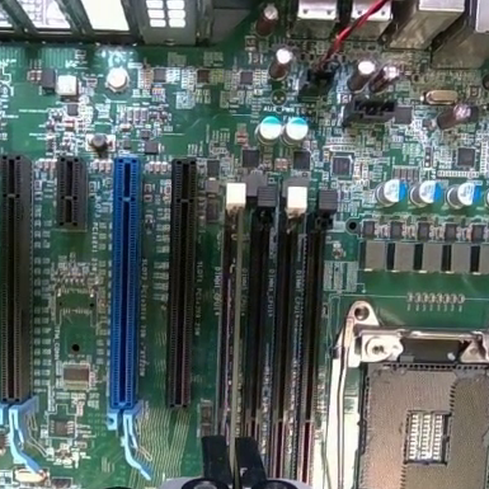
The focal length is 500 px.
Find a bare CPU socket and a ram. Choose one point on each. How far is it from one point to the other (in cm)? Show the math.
Bare CPU socket: at (427, 432), depth ≈ 19.0 cm
Ram: at (233, 381), depth ≈ 18.8 cm
Gap in the image plane ≈ 7.7 cm
Depth gap = 19.0 − 18.8 = 0.2 cm
Straight-line distance = √(gap in the image plane² + depth gap²) = √(7.7² + 0.2²) = 7.7 cm
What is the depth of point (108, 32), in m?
0.17
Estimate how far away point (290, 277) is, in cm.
18.4
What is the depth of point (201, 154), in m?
0.18
